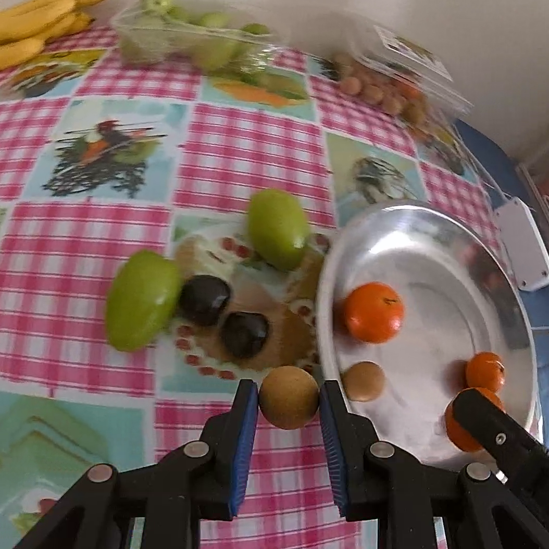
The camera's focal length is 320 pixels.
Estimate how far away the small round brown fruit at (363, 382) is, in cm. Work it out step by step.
Actual size ~ 2.4 cm
Endpoints: (363, 361), (363, 401)
Size in the image = 401 - 361 = 40 px
Depth = focal length * actual size / size in the image = 320 * 2.4 / 40 = 19.2 cm
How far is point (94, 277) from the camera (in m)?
0.170
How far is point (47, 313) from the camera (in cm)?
15.2
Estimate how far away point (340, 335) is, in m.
0.208
